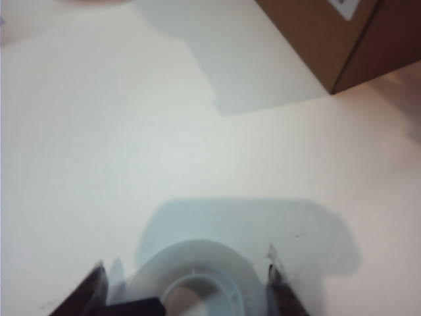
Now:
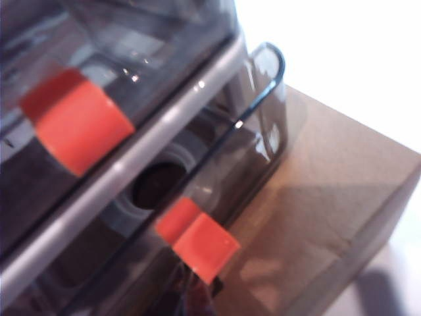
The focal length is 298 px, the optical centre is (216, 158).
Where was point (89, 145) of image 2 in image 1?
out of view
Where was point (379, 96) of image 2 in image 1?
out of view
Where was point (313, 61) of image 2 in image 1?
out of view
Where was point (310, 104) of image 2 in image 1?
out of view
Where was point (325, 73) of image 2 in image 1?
out of view
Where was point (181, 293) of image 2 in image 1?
on the gripper
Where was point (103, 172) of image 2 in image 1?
out of view
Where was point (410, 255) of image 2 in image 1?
out of view
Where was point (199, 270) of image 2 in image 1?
moved
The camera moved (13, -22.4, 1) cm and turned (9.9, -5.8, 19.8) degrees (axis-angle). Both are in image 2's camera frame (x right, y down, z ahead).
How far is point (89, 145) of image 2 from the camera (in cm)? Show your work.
Same point in image 1: out of view, so can't triangulate
Estimated depth ~ 7.5 cm
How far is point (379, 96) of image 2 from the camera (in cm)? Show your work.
Same point in image 1: out of view, so can't triangulate
Estimated depth ~ 25.1 cm
